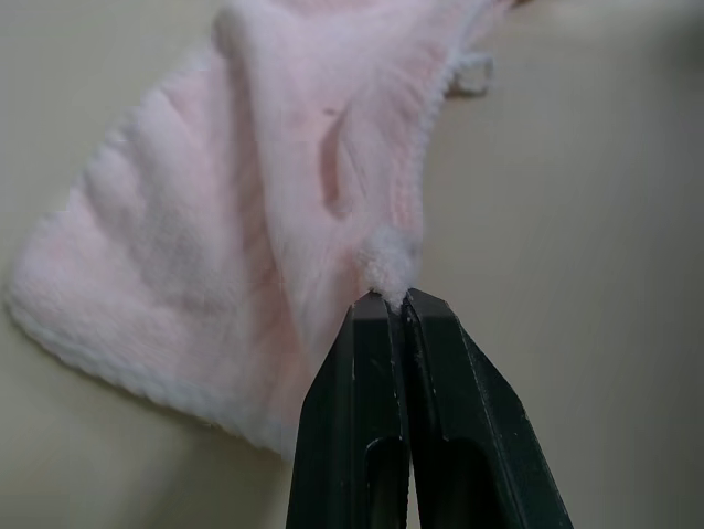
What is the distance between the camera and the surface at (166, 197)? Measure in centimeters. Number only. 15.3
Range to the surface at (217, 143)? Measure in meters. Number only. 0.179
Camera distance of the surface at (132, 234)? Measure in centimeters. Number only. 14.8
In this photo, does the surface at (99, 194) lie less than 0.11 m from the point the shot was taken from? No
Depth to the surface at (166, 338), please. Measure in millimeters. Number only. 128
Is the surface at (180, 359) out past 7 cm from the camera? Yes
